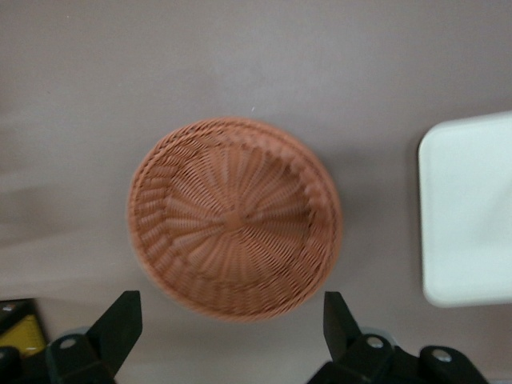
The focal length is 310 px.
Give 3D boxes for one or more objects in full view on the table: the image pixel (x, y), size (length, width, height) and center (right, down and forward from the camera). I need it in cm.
- brown wicker basket: [232, 218]; [28.1, 28.1, 6.0]; [-3.0, 4.3, 44.2] cm

